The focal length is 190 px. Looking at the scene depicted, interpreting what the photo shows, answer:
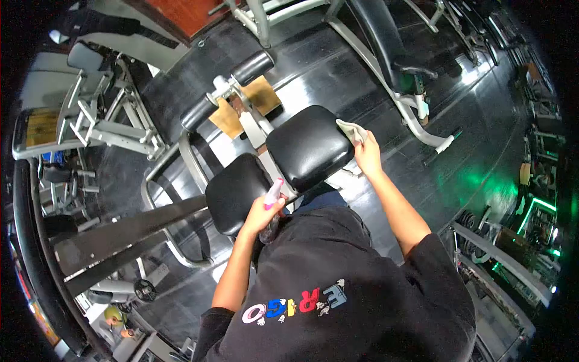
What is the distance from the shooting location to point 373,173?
430 mm

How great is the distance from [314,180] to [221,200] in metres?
0.33

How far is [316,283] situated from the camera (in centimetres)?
23.2

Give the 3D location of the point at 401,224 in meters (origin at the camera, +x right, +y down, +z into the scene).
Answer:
(0.249, 0.075, 0.344)

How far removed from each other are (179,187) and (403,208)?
1.55 m

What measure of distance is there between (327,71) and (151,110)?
1569 mm

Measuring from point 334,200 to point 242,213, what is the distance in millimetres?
306

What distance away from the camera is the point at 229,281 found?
1.243 feet

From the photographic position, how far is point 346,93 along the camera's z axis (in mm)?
1186

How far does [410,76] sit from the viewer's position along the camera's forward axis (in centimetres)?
80.6

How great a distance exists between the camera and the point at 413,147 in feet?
3.78

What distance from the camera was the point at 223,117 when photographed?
40.82 inches

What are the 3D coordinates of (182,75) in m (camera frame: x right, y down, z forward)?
(-0.961, -1.045, 1.244)

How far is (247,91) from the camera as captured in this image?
0.96m

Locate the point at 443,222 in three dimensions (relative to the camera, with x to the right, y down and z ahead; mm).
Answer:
(1428, 299, 1225)

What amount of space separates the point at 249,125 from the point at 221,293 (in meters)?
0.65

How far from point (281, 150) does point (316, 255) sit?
1.189ft

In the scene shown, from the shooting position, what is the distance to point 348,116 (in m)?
1.24
